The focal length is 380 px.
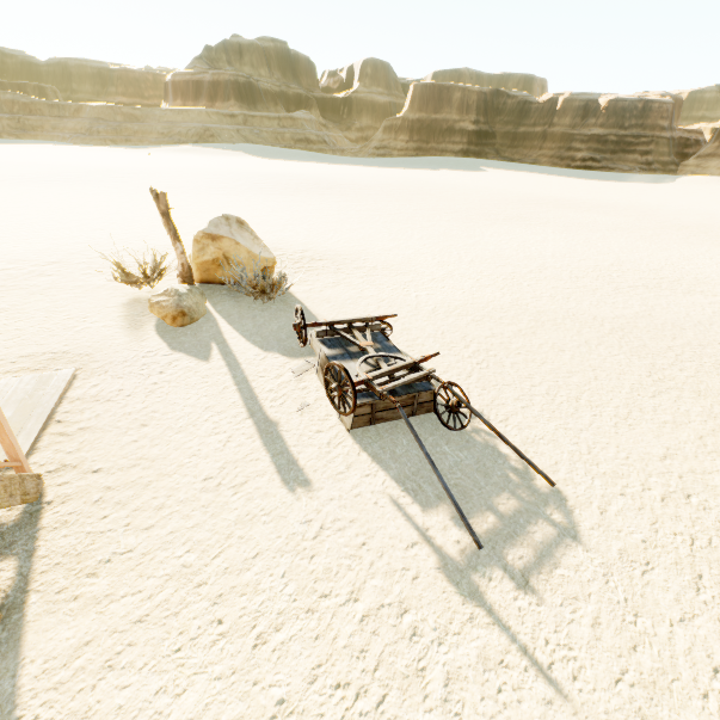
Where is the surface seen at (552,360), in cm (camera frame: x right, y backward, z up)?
(365, -720, 1)

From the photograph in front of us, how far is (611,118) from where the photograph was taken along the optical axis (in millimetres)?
70212

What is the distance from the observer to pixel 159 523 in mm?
3885

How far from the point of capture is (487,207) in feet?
84.1

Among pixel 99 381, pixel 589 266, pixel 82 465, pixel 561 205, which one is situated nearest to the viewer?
pixel 82 465

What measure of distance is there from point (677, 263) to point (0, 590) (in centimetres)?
1936

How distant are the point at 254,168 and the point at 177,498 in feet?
167

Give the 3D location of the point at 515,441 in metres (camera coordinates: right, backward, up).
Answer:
(2.10, -5.16, -1.10)

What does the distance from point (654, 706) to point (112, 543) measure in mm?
4625

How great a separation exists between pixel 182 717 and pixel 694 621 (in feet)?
13.5

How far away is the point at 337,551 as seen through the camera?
3692 mm

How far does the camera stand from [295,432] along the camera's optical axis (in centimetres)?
514

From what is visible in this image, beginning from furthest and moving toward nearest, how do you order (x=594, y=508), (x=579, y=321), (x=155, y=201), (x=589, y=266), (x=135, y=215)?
(x=135, y=215) → (x=589, y=266) → (x=579, y=321) → (x=155, y=201) → (x=594, y=508)

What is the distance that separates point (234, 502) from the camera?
414 cm

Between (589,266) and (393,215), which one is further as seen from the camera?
(393,215)

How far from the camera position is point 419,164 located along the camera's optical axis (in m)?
71.7

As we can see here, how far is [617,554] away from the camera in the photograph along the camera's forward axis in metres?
3.76

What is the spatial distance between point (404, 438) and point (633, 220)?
2615cm

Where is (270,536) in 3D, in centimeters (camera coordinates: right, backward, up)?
(-88, -380, -174)

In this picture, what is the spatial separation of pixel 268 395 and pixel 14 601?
3346 millimetres

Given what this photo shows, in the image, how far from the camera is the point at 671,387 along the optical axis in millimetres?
6510

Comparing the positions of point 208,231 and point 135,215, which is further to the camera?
point 135,215

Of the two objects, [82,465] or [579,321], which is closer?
[82,465]
